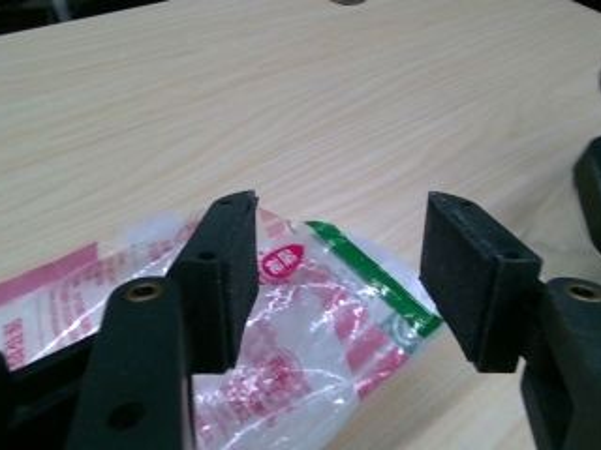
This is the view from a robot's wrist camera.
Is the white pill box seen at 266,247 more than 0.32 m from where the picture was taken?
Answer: not in frame
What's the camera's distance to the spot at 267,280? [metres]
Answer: 0.195
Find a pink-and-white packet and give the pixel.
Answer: 312,310
